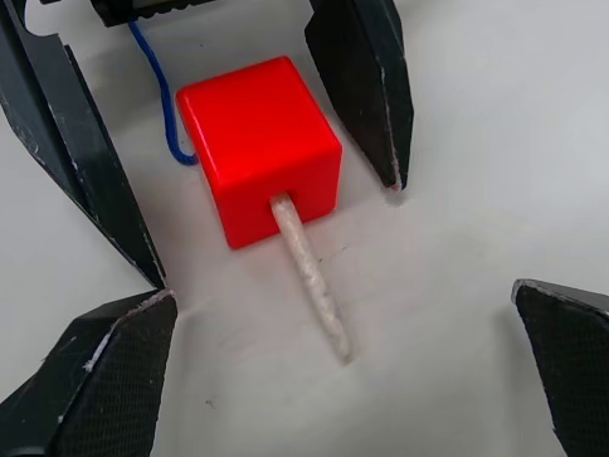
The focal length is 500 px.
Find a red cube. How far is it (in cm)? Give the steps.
Position in the image: (264, 139)
Endpoints: (205, 170), (328, 125)
Size in the image = √((328 - 205)² + (170 - 125)²) = 131 px
Actual size ≈ 2.8 cm
Depth = focal length × actual size / size in the image = 500 × 2.8 / 131 = 10.7 cm
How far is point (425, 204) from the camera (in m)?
0.124
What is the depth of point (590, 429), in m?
0.077
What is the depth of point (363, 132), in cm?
12.8
